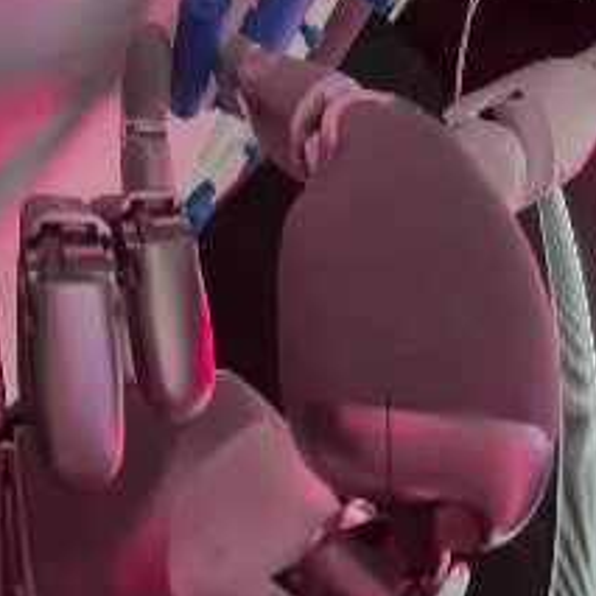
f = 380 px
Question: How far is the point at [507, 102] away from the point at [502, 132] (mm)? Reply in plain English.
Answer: Close to 41 millimetres.

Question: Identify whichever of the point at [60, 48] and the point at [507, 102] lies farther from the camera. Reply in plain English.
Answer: That's the point at [507, 102].

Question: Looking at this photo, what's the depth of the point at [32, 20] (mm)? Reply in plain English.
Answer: Around 61 millimetres.

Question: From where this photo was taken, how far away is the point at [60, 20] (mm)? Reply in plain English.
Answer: It's 69 millimetres away.

